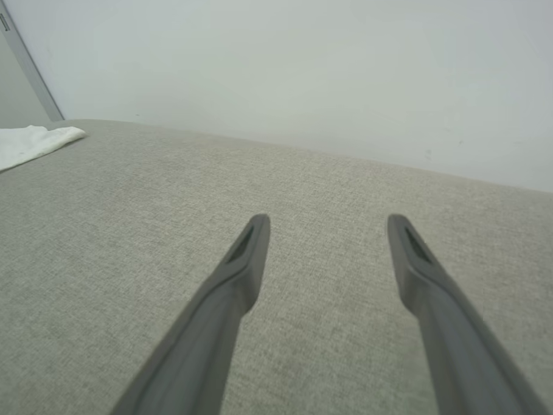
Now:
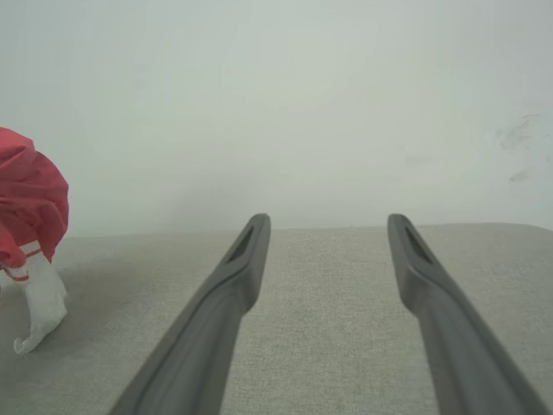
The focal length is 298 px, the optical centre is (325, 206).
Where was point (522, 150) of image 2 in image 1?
out of view
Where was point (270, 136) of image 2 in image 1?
[432, 8]
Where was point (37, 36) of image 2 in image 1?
out of view
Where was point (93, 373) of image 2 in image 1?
[62, 389]
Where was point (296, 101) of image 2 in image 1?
out of view
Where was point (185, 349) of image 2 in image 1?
on the gripper
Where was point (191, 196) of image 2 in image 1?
[291, 96]
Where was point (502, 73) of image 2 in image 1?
out of view
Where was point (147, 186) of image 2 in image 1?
[239, 72]
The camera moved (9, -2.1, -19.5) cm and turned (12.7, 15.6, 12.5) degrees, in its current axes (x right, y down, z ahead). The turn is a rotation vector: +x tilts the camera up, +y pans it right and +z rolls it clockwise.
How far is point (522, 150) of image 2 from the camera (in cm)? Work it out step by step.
In image 1: out of view, so can't triangulate
Depth by eye ≈ 58.0 cm
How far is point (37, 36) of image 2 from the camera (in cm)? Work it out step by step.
In image 1: out of view, so can't triangulate
Depth by eye ≈ 54.3 cm
